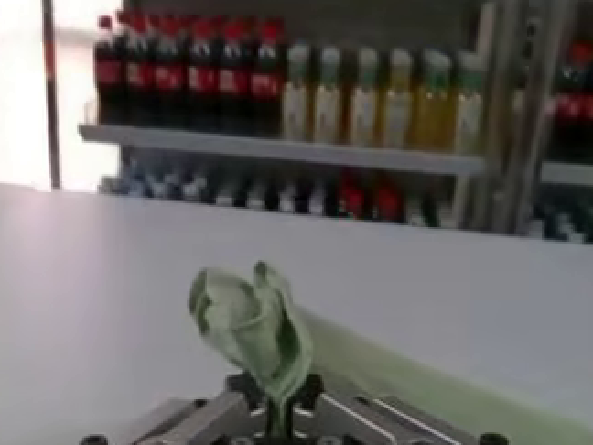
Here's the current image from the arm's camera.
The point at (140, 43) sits 1.3 meters from the camera.
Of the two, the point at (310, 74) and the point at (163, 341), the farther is the point at (310, 74).
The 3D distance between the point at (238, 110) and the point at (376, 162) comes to 0.3 meters.
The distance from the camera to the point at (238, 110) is 1.3 meters.
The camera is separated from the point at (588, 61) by 1.2 meters.
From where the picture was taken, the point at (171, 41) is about 1.3 meters away.
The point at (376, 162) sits 1.3 meters from the camera.
